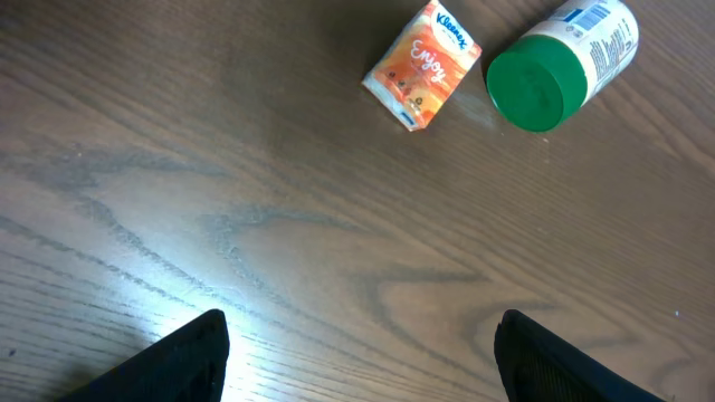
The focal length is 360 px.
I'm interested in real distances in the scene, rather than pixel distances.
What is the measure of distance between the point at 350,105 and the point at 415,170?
0.068 metres

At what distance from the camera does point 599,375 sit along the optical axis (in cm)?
6.1

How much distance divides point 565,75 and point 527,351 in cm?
21.4

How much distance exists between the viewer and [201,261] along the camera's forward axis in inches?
9.22

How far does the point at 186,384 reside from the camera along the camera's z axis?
76mm

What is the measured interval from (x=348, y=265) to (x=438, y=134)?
0.120 meters

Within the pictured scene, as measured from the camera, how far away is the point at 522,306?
1.018ft

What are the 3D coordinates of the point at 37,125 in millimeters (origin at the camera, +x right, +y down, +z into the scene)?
(-184, -43, 204)

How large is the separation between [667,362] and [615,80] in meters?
0.289

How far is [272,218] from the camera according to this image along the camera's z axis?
0.805 feet

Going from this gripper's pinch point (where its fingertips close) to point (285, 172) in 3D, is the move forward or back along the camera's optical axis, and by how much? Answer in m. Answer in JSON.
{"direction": "forward", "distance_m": 0.151}

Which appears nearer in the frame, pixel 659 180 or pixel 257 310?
pixel 257 310

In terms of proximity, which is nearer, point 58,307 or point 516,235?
point 58,307

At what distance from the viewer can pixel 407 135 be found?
27.1cm

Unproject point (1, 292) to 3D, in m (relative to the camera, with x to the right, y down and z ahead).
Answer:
(-0.203, 0.051, 0.204)

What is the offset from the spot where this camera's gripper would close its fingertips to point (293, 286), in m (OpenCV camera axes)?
(-0.046, 0.025, 0.157)

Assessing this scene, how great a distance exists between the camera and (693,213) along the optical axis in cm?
36.6

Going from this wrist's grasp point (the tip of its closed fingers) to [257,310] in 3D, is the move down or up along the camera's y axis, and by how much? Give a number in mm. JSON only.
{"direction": "down", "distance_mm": 41}

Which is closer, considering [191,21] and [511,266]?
[191,21]

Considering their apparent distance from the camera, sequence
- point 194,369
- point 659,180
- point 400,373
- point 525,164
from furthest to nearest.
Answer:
point 659,180 → point 525,164 → point 400,373 → point 194,369

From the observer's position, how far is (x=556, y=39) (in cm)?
23.5

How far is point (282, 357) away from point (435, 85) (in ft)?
0.704

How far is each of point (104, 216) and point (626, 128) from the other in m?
0.425

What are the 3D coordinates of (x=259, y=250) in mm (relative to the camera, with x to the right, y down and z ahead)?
(-68, 33, 245)

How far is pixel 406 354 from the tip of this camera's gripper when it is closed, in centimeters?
20.7

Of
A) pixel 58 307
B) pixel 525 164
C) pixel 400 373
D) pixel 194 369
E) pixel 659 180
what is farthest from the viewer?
pixel 659 180

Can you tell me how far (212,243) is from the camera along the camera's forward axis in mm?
235
